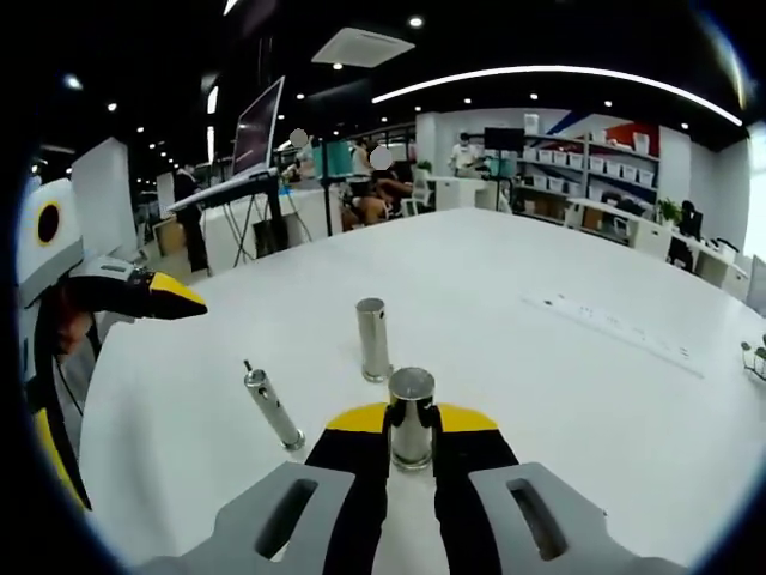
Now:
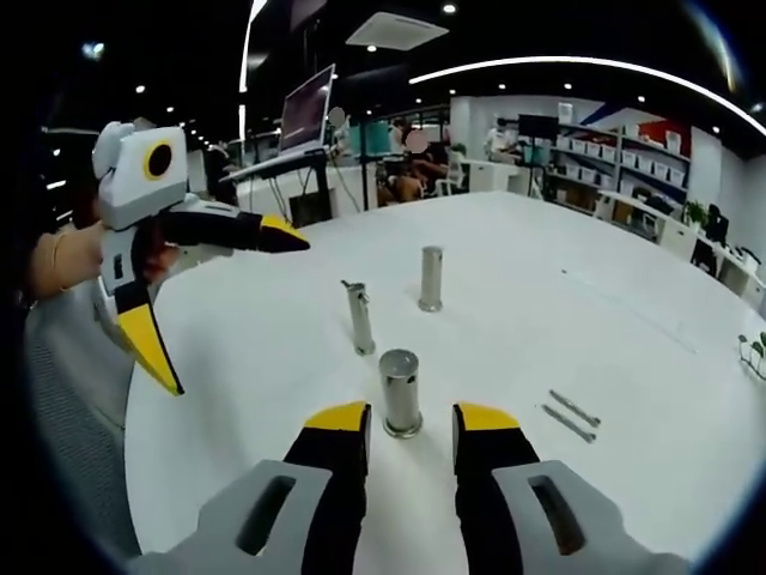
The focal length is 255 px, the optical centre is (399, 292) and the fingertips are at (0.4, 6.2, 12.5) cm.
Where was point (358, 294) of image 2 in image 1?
[259, 388]
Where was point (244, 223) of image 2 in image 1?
[134, 287]
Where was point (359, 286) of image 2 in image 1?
[260, 376]
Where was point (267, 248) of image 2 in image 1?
[163, 315]
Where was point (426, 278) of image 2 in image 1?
[368, 341]
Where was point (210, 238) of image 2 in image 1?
[109, 305]
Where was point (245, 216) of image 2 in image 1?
[136, 277]
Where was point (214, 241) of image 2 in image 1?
[113, 308]
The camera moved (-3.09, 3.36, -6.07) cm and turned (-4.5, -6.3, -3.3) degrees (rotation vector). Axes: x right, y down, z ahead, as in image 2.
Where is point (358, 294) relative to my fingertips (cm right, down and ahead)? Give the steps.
Match in image 1: (259, 388)
Lens distortion: too large to triangulate
Depth ≈ 18.1 cm
Right of the camera = (x − centre x) × depth / focal length = (358 − 399) × 18.1 / 255 = -2.9 cm
Down from the camera = (y − centre y) × depth / focal length = (294 − 292) × 18.1 / 255 = 0.1 cm
Offset = (right, down, depth) − fingertips = (-2.9, 0.1, 18.1) − (0.4, 6.2, 12.5) = (-3.3, -6.1, 5.6) cm
Is that point where the fingertips would close? no
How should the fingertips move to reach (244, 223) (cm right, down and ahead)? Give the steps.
Match in image 1: (134, 287)
Lens distortion: too large to triangulate
Depth ≈ 17.4 cm
Right of the camera ≈ -12.6 cm
Down from the camera ≈ -5.6 cm
Offset = (right, down, depth) − fingertips = (-12.6, -5.6, 17.4) − (0.4, 6.2, 12.5) = (-13.0, -11.8, 4.9) cm
Is that point where the fingertips would close? no
